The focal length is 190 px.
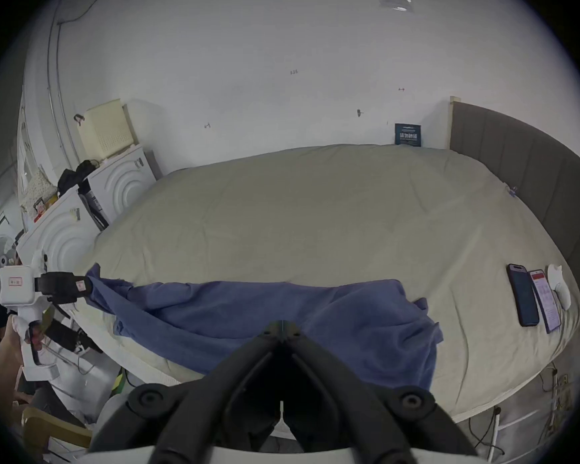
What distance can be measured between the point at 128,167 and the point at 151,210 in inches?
27.80

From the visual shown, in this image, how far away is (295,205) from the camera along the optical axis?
0.517 metres

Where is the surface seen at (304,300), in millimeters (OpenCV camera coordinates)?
(22, 107, 282)

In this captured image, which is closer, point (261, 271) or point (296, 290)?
point (296, 290)

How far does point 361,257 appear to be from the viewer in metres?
0.339

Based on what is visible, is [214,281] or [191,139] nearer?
[214,281]

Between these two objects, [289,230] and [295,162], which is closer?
[289,230]

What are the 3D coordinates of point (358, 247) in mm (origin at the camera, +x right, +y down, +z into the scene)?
(135, 30, 359)

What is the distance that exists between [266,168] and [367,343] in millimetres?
798

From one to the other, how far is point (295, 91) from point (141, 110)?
125.1cm

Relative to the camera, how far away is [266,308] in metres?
0.278

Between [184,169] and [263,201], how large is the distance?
1.074 m

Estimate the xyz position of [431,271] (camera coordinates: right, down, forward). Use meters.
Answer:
(0.260, 0.068, 0.280)

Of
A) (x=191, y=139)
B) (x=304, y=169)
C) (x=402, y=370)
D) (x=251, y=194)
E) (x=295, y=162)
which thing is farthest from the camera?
(x=191, y=139)

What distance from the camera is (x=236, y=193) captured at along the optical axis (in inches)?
25.54

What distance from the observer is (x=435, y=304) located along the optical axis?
0.233m

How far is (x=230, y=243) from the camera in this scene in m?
0.432

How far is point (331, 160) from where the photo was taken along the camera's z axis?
777mm

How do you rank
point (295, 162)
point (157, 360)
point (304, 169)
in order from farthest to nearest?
point (295, 162)
point (304, 169)
point (157, 360)

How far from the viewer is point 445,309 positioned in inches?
8.66

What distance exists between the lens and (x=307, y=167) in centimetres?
74.1

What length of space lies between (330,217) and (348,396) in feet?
1.379

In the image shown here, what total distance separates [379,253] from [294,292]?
0.180 m
